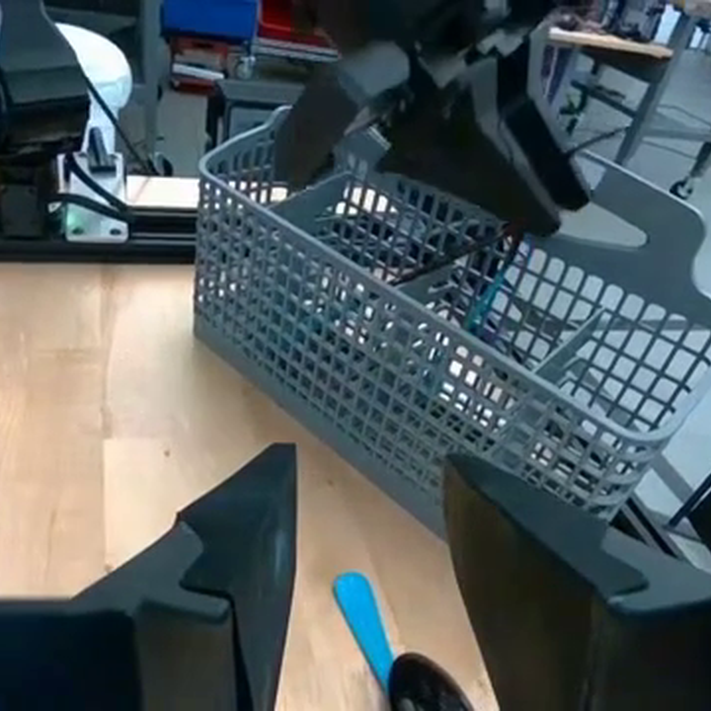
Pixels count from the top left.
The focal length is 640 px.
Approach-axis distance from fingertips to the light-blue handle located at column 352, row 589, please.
About 176 mm, forward only.

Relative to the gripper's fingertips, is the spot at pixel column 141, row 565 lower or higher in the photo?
The spot at pixel column 141, row 565 is lower in the photo.

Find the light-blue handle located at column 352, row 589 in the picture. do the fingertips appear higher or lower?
In the picture, the fingertips appear higher than the light-blue handle located at column 352, row 589.

